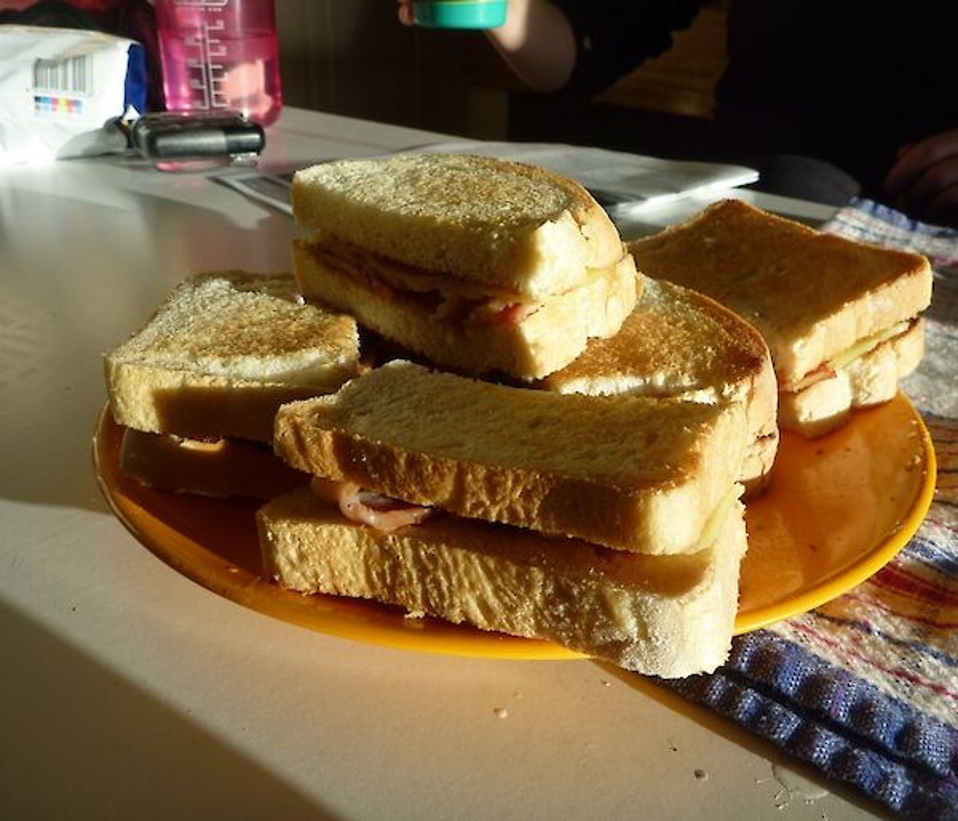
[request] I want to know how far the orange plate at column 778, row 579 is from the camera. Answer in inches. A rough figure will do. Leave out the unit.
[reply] 16
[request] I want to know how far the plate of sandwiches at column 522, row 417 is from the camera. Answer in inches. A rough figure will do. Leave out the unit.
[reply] 17
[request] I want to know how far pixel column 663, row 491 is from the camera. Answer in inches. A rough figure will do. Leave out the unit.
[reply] 15
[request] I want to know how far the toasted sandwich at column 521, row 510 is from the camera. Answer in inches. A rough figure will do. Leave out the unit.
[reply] 15
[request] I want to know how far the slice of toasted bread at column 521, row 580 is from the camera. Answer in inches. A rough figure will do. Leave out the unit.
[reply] 15
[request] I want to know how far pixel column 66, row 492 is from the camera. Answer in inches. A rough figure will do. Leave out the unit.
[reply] 19
